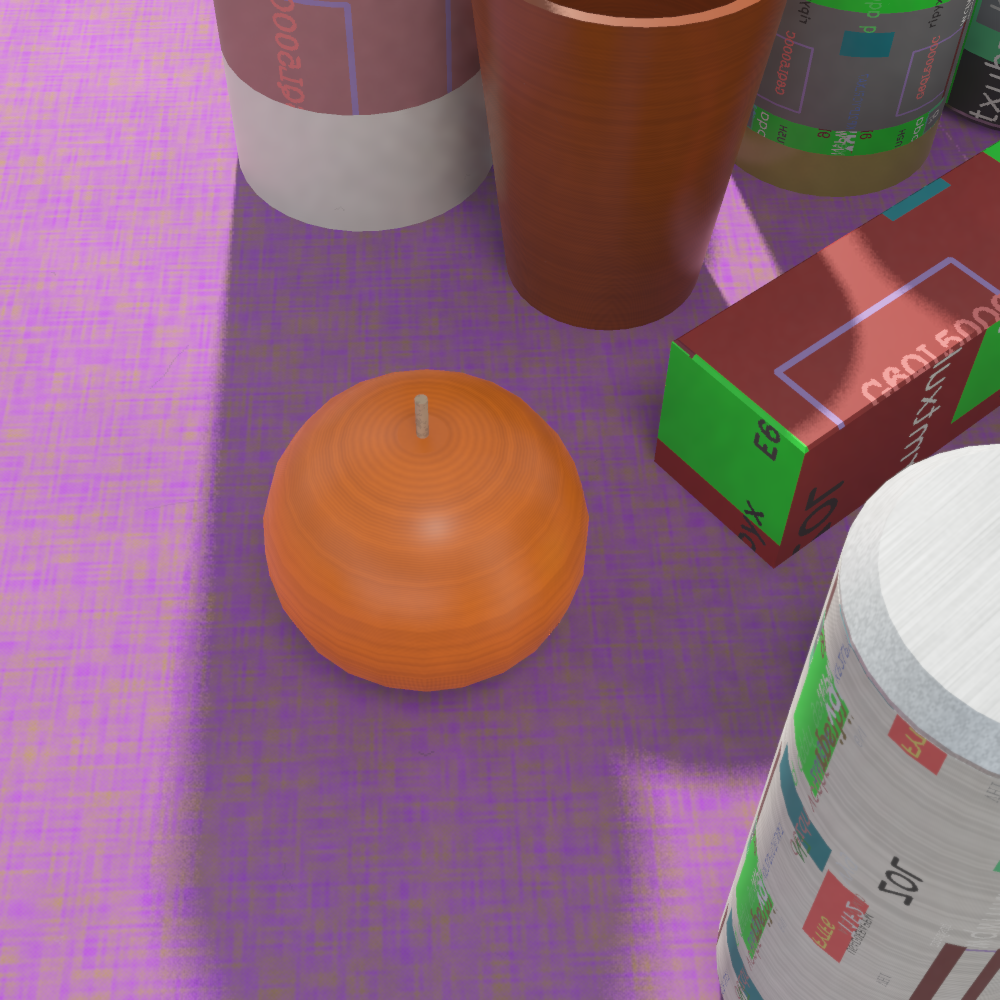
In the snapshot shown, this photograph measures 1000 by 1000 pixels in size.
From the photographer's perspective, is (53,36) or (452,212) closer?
(452,212)

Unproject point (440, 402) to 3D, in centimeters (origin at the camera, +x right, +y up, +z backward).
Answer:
(-1.2, 1.9, -30.1)

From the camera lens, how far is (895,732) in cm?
18.5

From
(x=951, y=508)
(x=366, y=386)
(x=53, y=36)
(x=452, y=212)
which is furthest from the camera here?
(x=53, y=36)

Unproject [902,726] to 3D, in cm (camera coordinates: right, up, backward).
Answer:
(4.9, -2.7, -18.3)

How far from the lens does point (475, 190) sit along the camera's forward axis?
432mm

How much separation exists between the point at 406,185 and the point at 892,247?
13.3 centimetres

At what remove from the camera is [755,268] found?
41.4 centimetres

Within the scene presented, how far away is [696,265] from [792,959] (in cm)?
20.3

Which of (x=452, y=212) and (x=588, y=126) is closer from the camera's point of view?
(x=588, y=126)

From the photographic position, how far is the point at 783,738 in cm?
23.0

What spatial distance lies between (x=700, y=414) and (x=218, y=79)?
0.209 meters

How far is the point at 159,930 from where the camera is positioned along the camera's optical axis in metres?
0.298

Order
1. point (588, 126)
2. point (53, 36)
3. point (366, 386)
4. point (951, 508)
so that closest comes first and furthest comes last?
1. point (951, 508)
2. point (366, 386)
3. point (588, 126)
4. point (53, 36)

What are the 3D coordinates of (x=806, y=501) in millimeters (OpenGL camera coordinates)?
(69, 0, -337)

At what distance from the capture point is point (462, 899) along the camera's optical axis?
302 millimetres

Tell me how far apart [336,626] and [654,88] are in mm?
135

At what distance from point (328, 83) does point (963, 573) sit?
247 mm

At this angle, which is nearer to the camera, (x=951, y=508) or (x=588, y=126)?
(x=951, y=508)

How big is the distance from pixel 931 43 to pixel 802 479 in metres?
0.143

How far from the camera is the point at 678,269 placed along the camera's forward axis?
38.7 centimetres

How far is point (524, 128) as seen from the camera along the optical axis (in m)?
0.349

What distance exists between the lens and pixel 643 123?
335 mm
